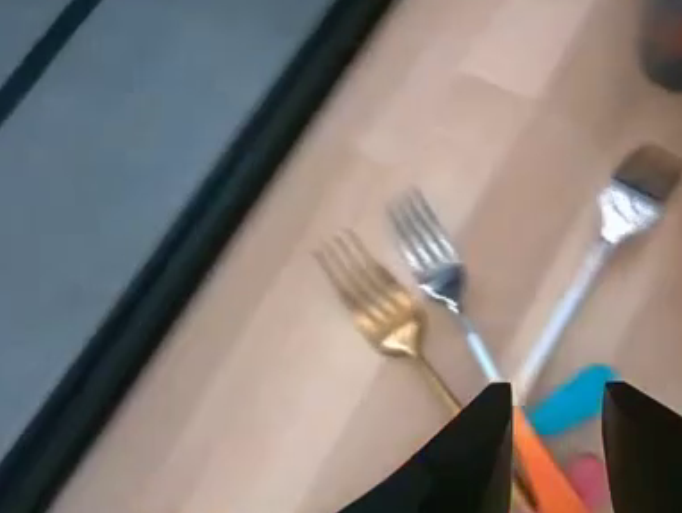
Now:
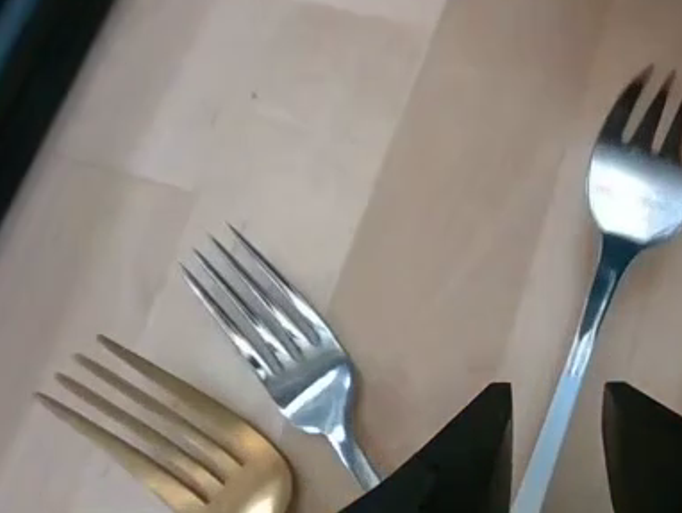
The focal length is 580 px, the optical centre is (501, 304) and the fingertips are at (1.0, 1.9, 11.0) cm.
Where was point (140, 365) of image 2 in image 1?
[359, 248]
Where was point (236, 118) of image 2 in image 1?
[419, 130]
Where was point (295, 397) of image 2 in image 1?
[429, 281]
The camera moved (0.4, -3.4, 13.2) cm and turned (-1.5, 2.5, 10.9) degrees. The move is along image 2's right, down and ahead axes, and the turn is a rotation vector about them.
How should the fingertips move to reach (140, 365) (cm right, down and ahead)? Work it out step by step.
Same point in image 1: (359, 248)
Lens distortion: small
With the camera's turn undone = (359, 248) rotated by (1.5, -2.5, -10.9) degrees = (322, 263)
Disparity in x = 322 - 140 = 182 px
Pixels from centre = 322 - 501 = -179 px
Depth = (focal length * move right - pixels from centre * move ahead) / disparity = (580 * 0.4 - (-179) * 13.2) / 182 = (232 - (-2362.8)) / 182 = 2594.8 / 182 = 14.3 cm
Right of the camera = (x - centre x) * depth / focal length = (140 - 501) * 14.3 / 580 = -8.9 cm
Down from the camera = (y - centre y) * depth / focal length = (365 - 304) * 14.3 / 580 = 1.5 cm
Offset = (right, down, depth) - fingertips = (-8.9, 1.5, 14.3) - (1.0, 1.9, 11.0) = (-9.9, -0.4, 3.3) cm
If I closed now, would that point be between the fingertips? no
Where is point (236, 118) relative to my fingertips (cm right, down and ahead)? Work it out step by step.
Same point in image 1: (419, 130)
Lens distortion: small
With the camera's turn undone = (419, 130) rotated by (1.5, -2.5, -10.9) degrees = (359, 133)
Disparity in x = 359 - 236 = 123 px
Pixels from centre = 359 - 501 = -142 px
Depth = (focal length * move right - pixels from centre * move ahead) / disparity = (580 * 0.4 - (-142) * 13.2) / 123 = (232 - (-1874.4)) / 123 = 2106.4 / 123 = 17.1 cm
Right of the camera = (x - centre x) * depth / focal length = (236 - 501) * 17.1 / 580 = -7.8 cm
Down from the camera = (y - centre y) * depth / focal length = (118 - 304) * 17.1 / 580 = -5.5 cm
Offset = (right, down, depth) - fingertips = (-7.8, -5.5, 17.1) - (1.0, 1.9, 11.0) = (-8.8, -7.4, 6.1) cm
If I closed now, would that point be between the fingertips? no
